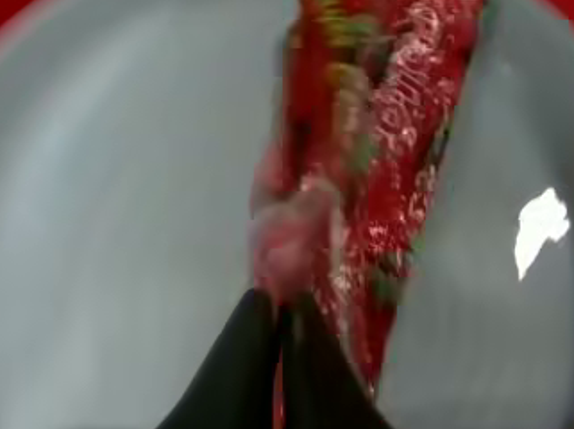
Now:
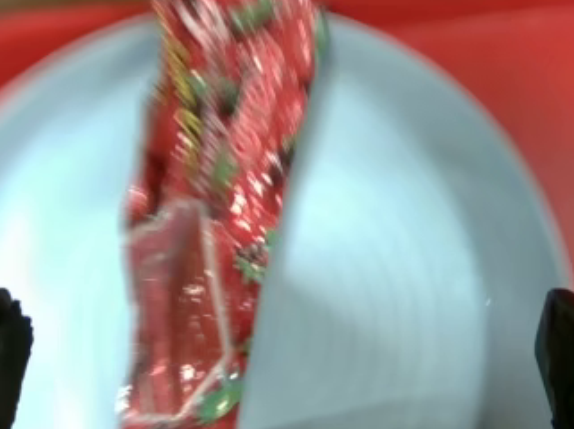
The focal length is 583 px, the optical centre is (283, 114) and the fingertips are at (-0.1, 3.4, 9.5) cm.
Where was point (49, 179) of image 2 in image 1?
[85, 112]
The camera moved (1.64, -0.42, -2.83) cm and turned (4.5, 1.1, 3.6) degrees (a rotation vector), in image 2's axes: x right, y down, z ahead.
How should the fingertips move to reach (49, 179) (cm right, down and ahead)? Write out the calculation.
Match in image 1: (85, 112)
Lens distortion: small, but the point shifts too little to triangulate reliably
Estimated depth ≈ 16.1 cm
Right of the camera = (x - centre x) * depth / focal length = (49 - 283) * 16.1 / 583 = -6.5 cm
Down from the camera = (y - centre y) * depth / focal length = (179 - 114) * 16.1 / 583 = 1.8 cm
From the fingertips = (right, down, depth) - fingertips = (-6.5, 1.8, 16.1) - (-0.1, 3.4, 9.5) = (-6.4, -1.6, 6.6) cm
Would the fingertips close on that exact spot? no
